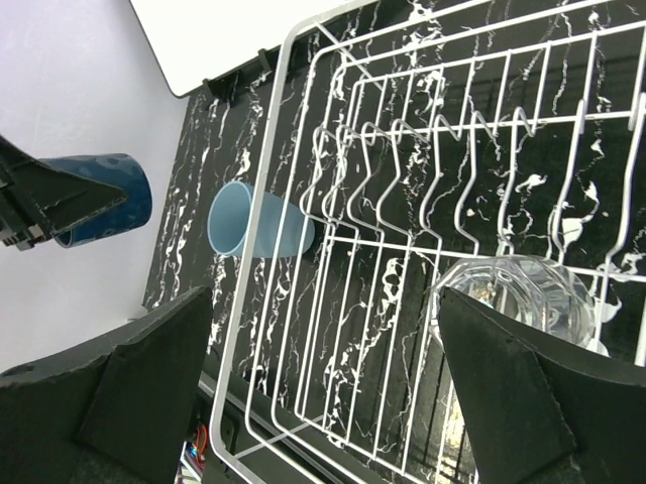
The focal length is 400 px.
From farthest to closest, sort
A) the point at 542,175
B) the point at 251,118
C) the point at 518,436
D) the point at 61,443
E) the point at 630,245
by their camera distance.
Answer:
the point at 251,118 > the point at 542,175 > the point at 630,245 > the point at 518,436 > the point at 61,443

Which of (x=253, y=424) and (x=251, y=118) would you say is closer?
(x=253, y=424)

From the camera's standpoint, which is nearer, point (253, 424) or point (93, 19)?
point (253, 424)

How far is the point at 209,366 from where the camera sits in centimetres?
57.7

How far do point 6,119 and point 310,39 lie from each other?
0.479 meters

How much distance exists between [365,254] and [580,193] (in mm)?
199

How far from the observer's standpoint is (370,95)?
17.44 inches

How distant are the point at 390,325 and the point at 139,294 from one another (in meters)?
0.584

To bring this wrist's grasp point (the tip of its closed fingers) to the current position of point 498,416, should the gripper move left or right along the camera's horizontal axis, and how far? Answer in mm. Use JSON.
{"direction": "right", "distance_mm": 44}

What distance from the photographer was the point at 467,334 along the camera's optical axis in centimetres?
11.7

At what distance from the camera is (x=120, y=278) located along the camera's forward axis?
2.447 ft

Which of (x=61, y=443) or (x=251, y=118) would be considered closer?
(x=61, y=443)

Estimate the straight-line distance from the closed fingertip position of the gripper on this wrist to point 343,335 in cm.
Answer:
28.1

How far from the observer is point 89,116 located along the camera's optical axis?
2.193 ft

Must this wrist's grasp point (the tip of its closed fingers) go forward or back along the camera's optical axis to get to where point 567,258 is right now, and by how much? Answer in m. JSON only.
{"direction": "forward", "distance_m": 0.140}

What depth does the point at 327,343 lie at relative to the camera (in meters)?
0.433

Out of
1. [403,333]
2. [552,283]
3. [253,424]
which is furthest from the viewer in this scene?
[253,424]

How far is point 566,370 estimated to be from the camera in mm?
71

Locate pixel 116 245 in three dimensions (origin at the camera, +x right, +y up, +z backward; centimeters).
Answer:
(-38.9, 0.1, -72.6)

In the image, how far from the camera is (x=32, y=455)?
0.202 feet

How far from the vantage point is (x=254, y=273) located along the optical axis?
535mm

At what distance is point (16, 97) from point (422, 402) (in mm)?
717

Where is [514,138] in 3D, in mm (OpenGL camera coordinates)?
(154, 89, -323)

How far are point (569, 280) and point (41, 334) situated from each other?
2.596 ft

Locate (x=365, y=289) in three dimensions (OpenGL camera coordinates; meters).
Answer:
(0.040, -0.045, -0.409)

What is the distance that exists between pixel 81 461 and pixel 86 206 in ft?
1.118

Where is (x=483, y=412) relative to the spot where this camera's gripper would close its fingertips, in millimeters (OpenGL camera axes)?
(44, -25, 45)
